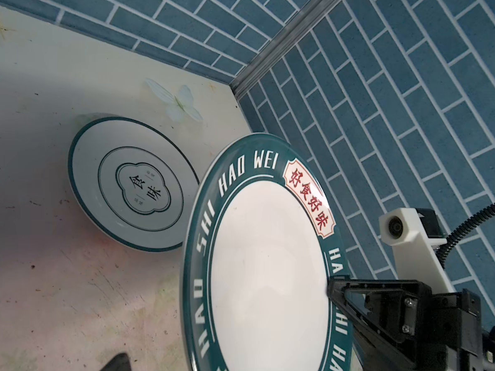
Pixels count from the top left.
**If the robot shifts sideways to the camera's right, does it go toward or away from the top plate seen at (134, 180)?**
away from

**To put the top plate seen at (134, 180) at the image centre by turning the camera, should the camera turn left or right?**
left

